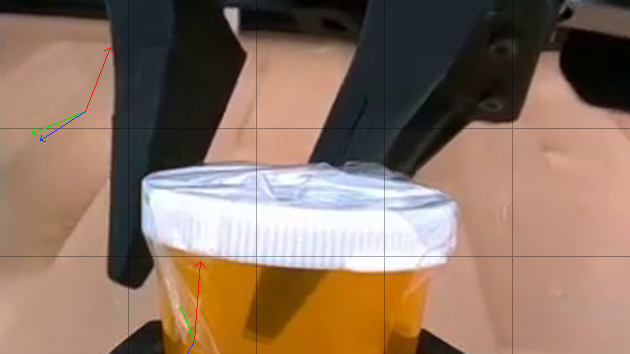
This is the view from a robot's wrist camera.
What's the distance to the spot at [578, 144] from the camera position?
334 millimetres
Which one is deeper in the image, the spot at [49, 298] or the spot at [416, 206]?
The spot at [49, 298]
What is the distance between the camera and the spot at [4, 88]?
341 millimetres
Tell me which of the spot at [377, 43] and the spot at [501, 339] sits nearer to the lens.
The spot at [377, 43]
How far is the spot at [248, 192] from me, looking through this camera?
83 millimetres
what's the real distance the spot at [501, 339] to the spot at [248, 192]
136 millimetres
